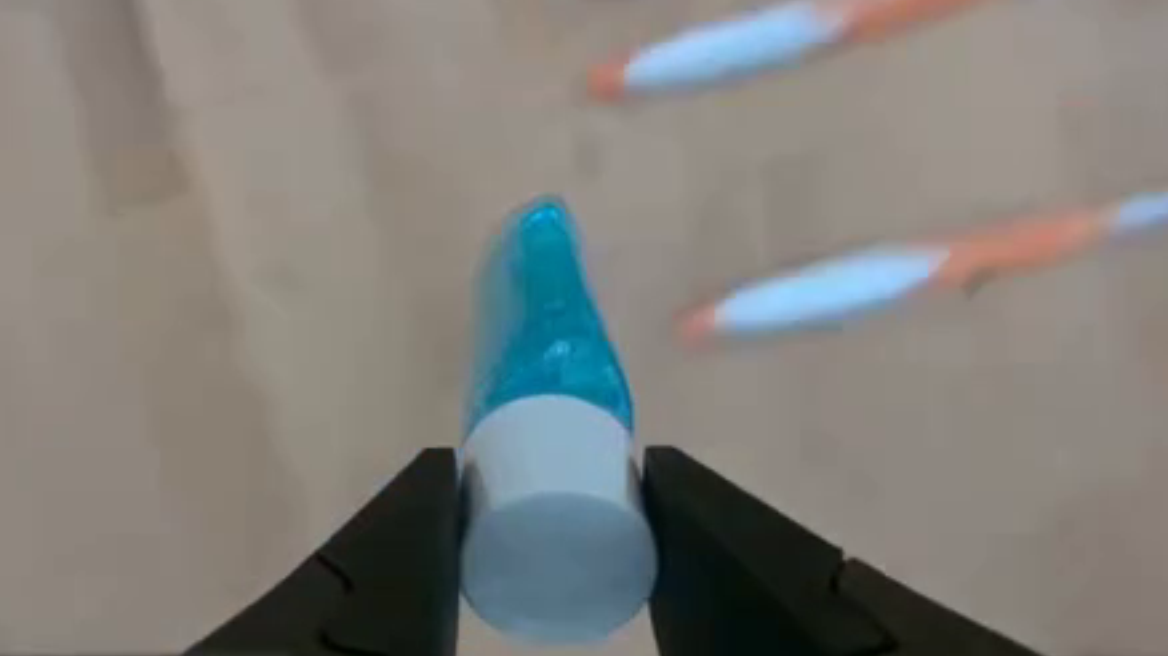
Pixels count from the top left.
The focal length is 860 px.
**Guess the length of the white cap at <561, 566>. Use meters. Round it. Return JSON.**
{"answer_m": 0.03}

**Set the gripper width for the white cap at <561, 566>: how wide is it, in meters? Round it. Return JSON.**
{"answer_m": 0.02}

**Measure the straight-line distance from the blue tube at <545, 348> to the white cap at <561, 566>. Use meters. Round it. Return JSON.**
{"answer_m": 0.03}

